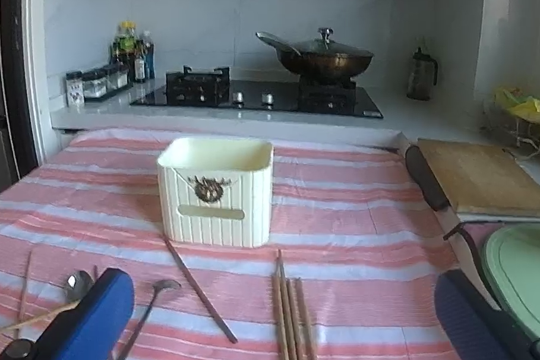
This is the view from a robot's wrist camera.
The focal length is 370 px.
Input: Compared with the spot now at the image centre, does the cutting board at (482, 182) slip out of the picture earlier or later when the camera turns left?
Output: Earlier
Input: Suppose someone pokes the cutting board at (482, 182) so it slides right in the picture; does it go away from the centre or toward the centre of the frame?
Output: Away from the centre
